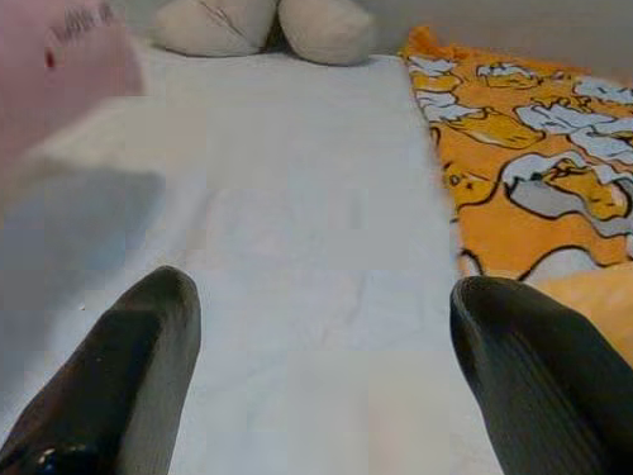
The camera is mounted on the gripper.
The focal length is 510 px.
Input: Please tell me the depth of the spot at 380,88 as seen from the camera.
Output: 90.7 centimeters
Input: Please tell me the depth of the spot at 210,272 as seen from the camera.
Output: 39.6 centimeters
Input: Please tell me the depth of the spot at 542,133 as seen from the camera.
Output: 75.5 centimeters
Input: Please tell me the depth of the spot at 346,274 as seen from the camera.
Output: 41.4 centimeters
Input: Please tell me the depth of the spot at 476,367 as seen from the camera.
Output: 9.4 centimeters
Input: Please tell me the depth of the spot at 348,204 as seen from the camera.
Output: 52.1 centimeters
